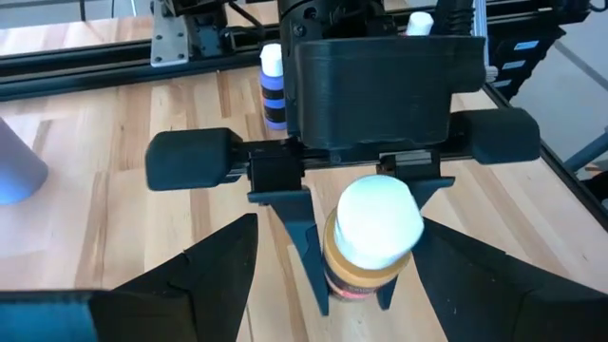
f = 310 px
Query: If the camera image is displayed rotated a half-turn, which side, left or right, would the bottle at (271, 74) be on relative to the white cap at (378, 218)?
Result: right
Query: Between the bottle at (271, 74) and the white cap at (378, 218), which would max() with key set to pixel x return, the bottle at (271, 74) or the white cap at (378, 218)?
Result: the white cap
Query: First claim: the white cap at (378, 218) is nearer the camera than the bottle at (271, 74). Second claim: the bottle at (271, 74) is nearer the camera than the white cap at (378, 218). Which is false, the first claim or the second claim?
Result: the second claim
Query: Viewed upside down, would the white cap at (378, 218) look lower in the photo than the bottle at (271, 74)?
Result: no
